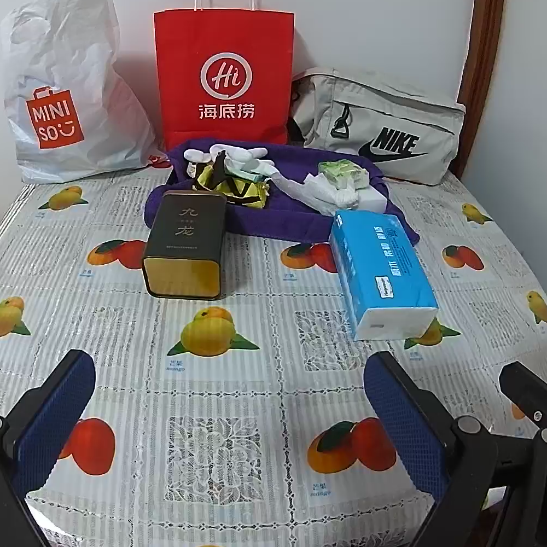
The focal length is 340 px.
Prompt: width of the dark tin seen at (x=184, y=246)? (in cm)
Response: Probably around 7.8 cm.

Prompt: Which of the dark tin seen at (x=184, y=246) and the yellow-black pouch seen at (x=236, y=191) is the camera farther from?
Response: That would be the yellow-black pouch.

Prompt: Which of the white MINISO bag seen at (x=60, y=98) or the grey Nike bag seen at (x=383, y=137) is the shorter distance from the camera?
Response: Should be the white MINISO bag.

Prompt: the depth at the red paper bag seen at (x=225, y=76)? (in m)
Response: 0.499 m.

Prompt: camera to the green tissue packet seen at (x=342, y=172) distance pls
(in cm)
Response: Approximately 45.6 cm.

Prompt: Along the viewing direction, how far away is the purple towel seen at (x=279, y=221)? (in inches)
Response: Its depth is about 16.8 in.

